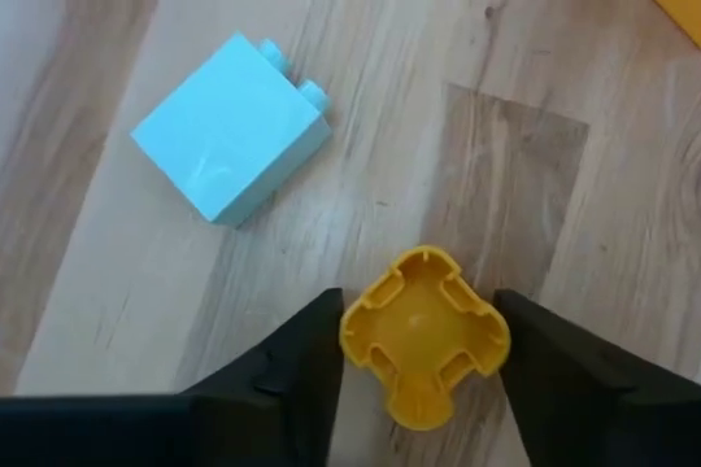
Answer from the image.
Question: Which side border of the image, right or left, has less space between it and the light cyan block at (235, 129)?
Answer: left

Question: Which side of the image, left or right, is nearer to the light cyan block at (235, 129)?
Answer: left

